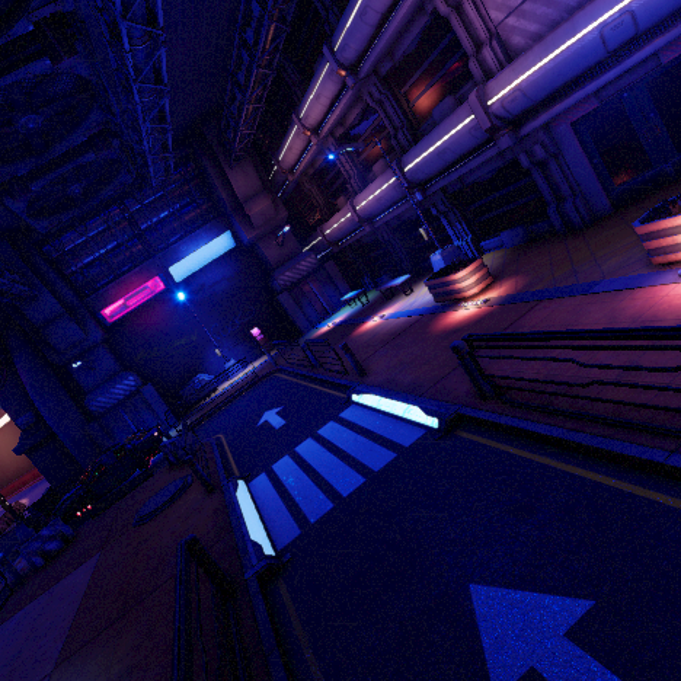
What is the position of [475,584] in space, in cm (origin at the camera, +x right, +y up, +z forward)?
(135, -248, 477)

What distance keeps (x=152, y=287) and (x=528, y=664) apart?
2819 cm

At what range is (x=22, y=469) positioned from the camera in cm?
5489

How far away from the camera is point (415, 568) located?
5433 millimetres

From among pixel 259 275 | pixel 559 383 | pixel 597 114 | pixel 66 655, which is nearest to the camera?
pixel 559 383

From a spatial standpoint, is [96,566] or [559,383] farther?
[96,566]

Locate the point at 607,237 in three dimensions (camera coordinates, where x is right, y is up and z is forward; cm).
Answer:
(624, 240, 1159)

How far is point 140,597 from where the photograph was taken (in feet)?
27.3

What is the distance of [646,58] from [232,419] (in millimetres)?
16937

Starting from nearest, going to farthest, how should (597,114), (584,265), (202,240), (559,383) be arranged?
1. (559,383)
2. (584,265)
3. (597,114)
4. (202,240)

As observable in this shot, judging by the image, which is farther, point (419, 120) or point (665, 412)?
point (419, 120)

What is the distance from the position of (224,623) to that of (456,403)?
195 inches

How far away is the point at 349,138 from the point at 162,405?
16734mm

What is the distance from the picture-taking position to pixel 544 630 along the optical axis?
13.0 ft

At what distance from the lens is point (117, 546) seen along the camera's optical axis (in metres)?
11.9

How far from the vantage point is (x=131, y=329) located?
92.2 feet

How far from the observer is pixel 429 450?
25.2ft

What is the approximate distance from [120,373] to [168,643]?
21288 millimetres

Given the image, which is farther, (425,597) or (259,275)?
(259,275)

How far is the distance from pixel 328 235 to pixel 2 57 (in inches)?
670

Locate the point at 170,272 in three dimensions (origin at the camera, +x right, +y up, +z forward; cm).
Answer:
(-1060, 416, 2826)

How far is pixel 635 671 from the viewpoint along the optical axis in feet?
11.0

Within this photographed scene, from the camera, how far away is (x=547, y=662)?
3717mm
